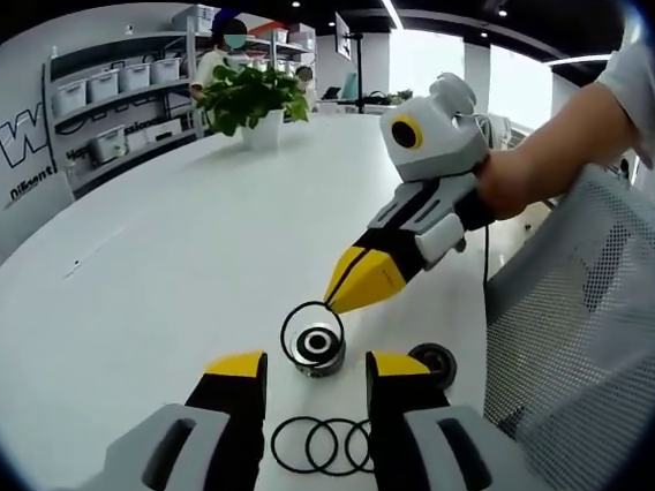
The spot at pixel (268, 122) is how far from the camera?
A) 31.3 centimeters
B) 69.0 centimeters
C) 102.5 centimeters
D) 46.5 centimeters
B) 69.0 centimeters

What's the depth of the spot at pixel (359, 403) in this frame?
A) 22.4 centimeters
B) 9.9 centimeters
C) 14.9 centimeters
C) 14.9 centimeters

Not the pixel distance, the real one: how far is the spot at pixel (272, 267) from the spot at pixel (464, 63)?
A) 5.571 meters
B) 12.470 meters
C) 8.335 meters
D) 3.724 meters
A) 5.571 meters

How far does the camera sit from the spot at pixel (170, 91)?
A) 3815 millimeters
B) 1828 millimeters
B) 1828 millimeters

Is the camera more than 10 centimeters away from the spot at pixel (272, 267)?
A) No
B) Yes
B) Yes

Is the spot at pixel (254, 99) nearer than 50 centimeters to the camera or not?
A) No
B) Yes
A) No

